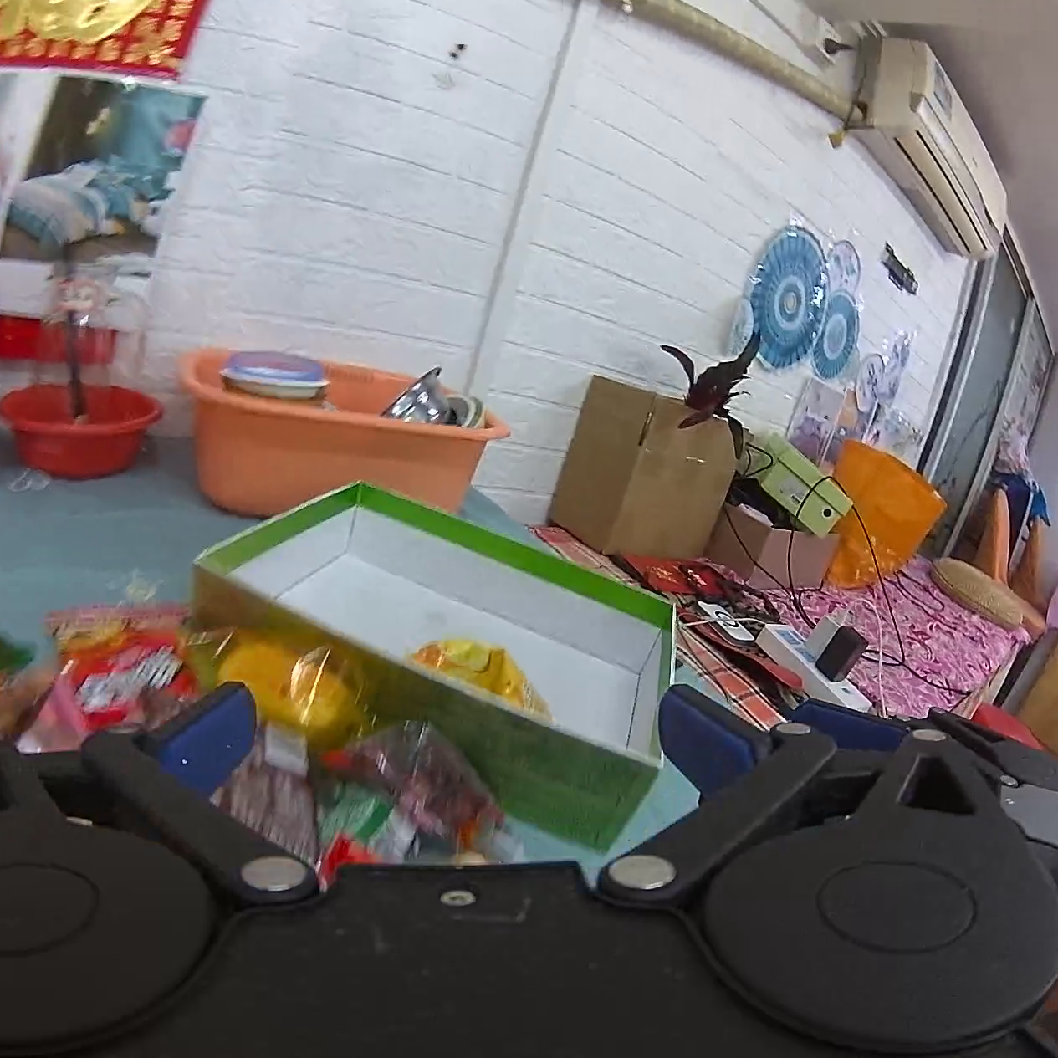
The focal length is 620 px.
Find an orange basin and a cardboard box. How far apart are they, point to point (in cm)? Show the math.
Orange basin: at (334, 442), depth: about 54.4 cm
Cardboard box: at (643, 465), depth: about 90.2 cm
Gap in the image plane: about 38.8 cm
Depth gap = 90.2 - 54.4 = 35.8 cm
Distance = sqrt(gap in the image plane^2 + depth gap^2) = sqrt(38.8^2 + 35.8^2) = 52.8 cm
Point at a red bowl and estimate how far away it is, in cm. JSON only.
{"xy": [79, 426], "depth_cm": 50.1}
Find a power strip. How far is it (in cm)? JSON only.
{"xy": [811, 653], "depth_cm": 75.0}
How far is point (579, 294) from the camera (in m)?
0.895
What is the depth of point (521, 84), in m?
0.688
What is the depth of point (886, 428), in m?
1.521
